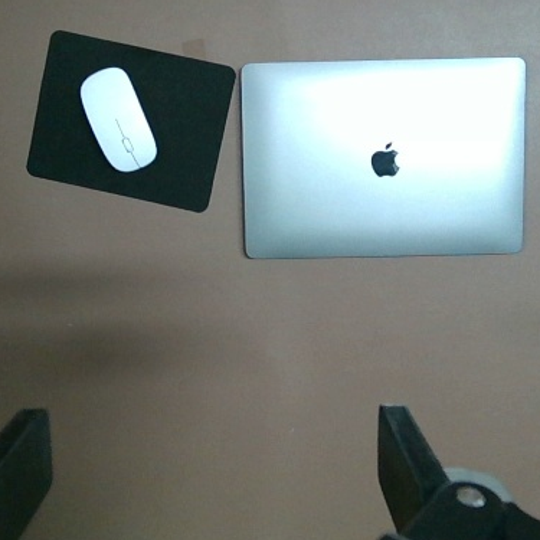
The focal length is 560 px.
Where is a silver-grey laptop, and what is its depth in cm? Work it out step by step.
Location: (378, 157)
Opposite edges: (244, 161), (523, 155)
Size in the image = sqrt((523 - 244)**2 + (161 - 155)**2) = 279 px
Physical size ~ 30.1 cm
Depth = focal length * physical size / size in the image = 560 * 30.1 / 279 = 60.4 cm
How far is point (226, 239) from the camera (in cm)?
62.0
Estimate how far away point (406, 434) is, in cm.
13.0
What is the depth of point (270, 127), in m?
0.602
